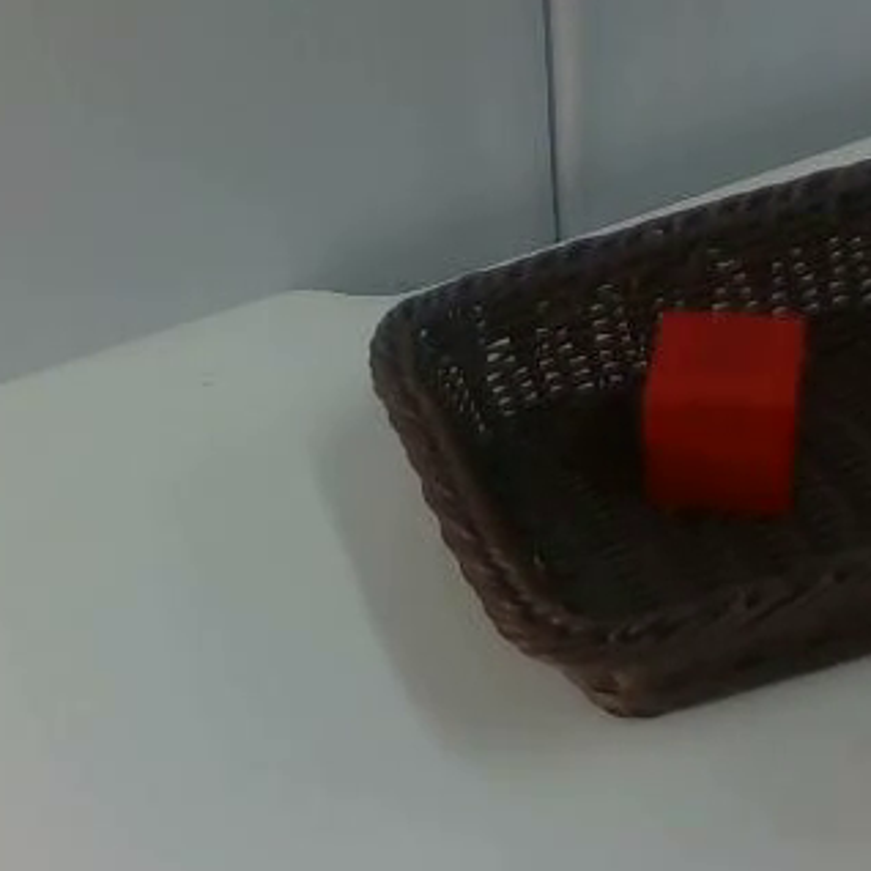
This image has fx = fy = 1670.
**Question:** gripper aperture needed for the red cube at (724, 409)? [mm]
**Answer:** 48

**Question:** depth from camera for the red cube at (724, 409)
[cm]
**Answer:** 55.4

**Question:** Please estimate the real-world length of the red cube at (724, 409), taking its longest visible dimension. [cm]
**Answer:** 6.8

